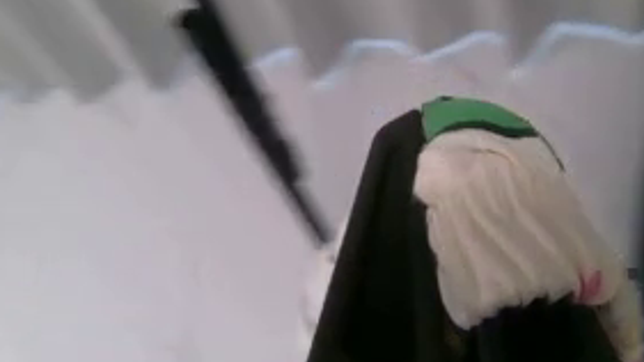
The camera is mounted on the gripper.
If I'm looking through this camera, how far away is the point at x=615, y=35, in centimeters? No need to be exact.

The camera is 143 cm from the point at x=615, y=35.

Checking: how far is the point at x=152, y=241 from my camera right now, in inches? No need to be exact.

Somewhere near 58 in.

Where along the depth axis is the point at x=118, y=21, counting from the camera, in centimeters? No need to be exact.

Close to 153 cm.

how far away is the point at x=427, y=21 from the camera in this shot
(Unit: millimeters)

Its depth is about 1471 mm.

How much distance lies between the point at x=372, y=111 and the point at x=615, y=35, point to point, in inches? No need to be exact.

That's roughly 20 in.

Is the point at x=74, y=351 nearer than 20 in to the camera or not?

no

